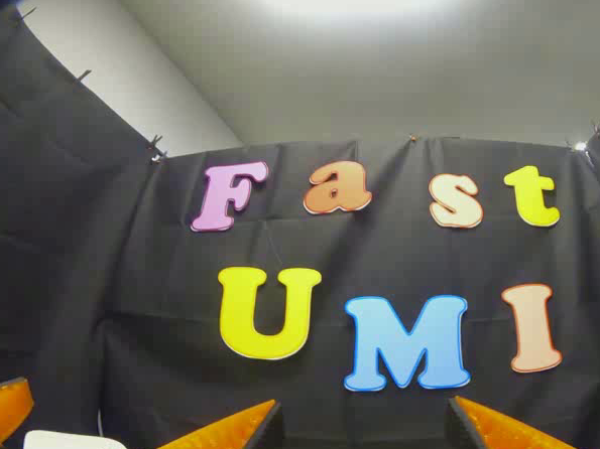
Operator: The spot at pixel <243, 334> or the spot at pixel <294, 84>, which one's closer?
Robot: spot at pixel <243, 334>
Operator: What distance is the spot at pixel <203, 108> from the camera at in m?
Robot: 2.60
Operator: Which object, the spot at pixel <347, 349> or the spot at pixel <184, 79>, has more distance to the camera?
Robot: spot at pixel <184, 79>
Operator: How far off is the spot at pixel <428, 107> from whoever took this picture in m?
Robot: 2.10
Operator: For this image, determine the depth of the spot at pixel <153, 66>. I need it in m.
Robot: 2.19
Operator: Work out how far the spot at pixel <243, 334> is from the spot at pixel <203, 108>. I need it in m.
Robot: 2.39
